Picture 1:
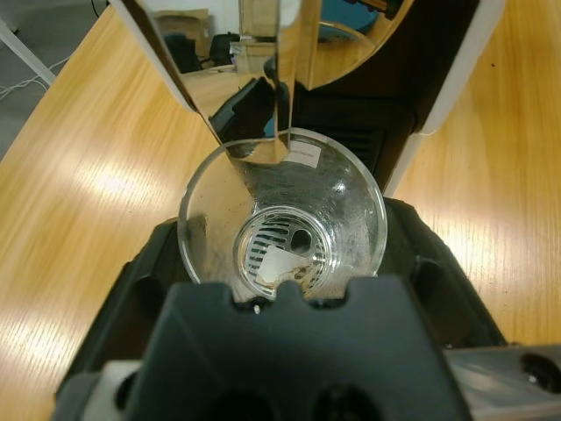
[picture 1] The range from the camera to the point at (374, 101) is 8.1 centimeters.
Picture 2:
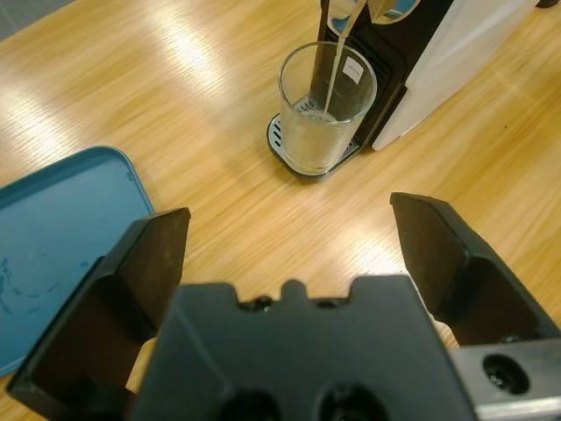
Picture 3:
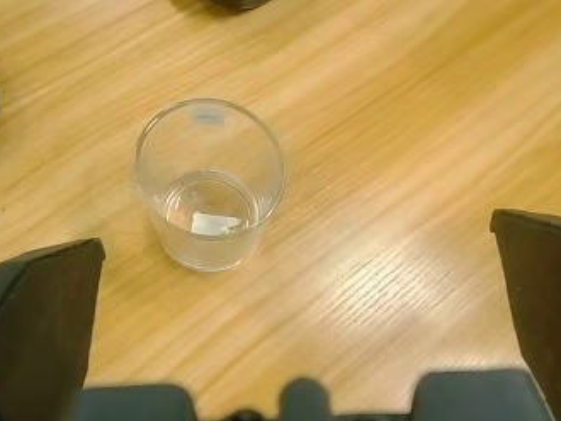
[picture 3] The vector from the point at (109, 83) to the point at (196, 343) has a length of 17.7 centimeters.
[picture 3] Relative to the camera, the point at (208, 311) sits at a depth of 30.0 centimeters.
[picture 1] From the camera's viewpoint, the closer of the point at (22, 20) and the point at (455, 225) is the point at (455, 225).
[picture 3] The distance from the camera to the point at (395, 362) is 30.8 centimeters.
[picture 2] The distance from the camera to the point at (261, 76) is 31.8 centimeters.
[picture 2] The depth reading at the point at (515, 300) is 6.3 centimeters.
